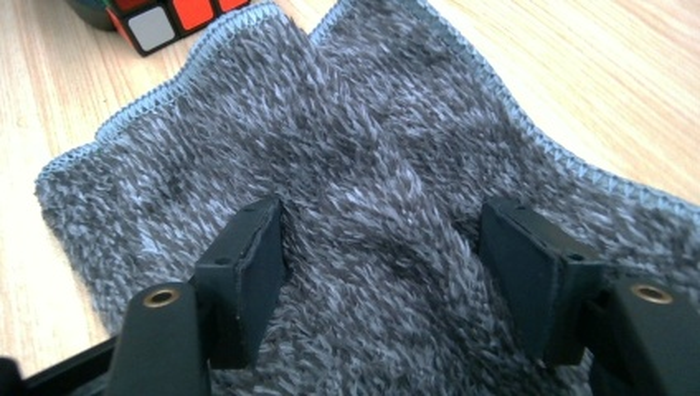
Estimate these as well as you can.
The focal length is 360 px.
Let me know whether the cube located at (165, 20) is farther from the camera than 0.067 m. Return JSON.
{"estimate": true}

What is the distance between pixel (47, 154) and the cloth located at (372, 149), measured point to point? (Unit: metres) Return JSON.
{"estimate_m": 0.117}

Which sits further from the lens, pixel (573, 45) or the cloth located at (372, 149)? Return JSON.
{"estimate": "pixel (573, 45)"}

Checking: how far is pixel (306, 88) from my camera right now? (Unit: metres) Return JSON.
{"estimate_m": 0.115}

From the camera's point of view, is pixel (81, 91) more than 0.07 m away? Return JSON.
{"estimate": true}

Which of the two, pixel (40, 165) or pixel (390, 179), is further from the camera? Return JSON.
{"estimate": "pixel (40, 165)"}

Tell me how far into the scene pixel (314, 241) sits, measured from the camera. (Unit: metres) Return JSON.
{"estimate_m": 0.093}

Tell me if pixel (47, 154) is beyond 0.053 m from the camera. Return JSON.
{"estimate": true}

